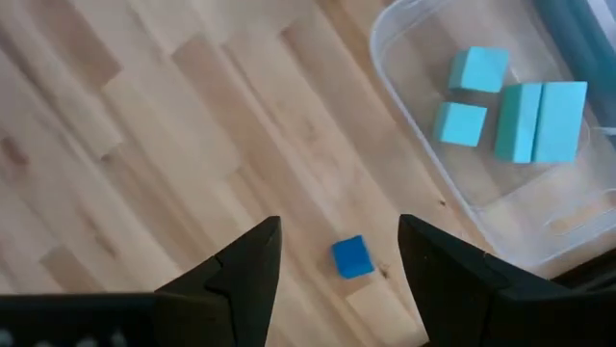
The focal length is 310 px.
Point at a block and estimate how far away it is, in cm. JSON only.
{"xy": [479, 63], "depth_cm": 23.1}
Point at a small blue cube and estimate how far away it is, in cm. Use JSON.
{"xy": [351, 256], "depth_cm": 29.6}
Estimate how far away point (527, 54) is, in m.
0.258
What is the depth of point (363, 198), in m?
0.302
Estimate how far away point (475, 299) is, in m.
0.063
